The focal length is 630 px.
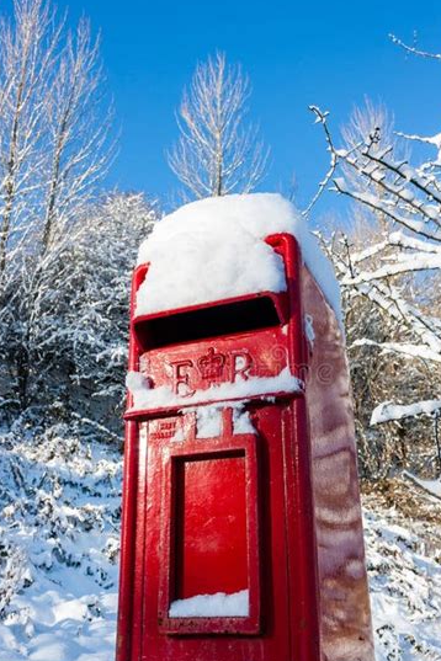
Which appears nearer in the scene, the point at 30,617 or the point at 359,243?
the point at 30,617

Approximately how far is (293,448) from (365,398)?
8439 mm

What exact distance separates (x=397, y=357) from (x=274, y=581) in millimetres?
7914

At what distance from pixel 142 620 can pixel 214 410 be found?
1.62 feet

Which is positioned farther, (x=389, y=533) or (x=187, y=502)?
(x=389, y=533)

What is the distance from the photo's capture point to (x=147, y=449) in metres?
1.49

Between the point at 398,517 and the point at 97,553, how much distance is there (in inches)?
134

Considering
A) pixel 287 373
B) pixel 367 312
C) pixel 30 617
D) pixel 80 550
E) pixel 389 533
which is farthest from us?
pixel 367 312

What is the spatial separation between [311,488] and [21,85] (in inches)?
415

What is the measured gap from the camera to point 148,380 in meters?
1.55

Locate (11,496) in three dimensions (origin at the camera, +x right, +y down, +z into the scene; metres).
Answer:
(-1.94, 1.55, 5.79)

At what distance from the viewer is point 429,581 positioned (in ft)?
17.4

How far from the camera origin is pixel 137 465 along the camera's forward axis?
1.50 m

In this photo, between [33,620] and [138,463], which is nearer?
[138,463]

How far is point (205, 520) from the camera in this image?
4.49 feet

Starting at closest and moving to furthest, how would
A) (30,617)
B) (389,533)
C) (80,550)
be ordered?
1. (30,617)
2. (80,550)
3. (389,533)

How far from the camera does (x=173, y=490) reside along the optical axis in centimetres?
141

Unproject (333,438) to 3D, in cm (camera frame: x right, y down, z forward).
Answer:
(28, 27, 155)

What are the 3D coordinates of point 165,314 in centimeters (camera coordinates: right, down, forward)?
(-13, -4, 154)

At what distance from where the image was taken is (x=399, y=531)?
6201mm

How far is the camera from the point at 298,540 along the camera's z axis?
1242mm

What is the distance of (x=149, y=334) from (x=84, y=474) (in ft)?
18.0

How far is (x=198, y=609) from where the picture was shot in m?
1.29
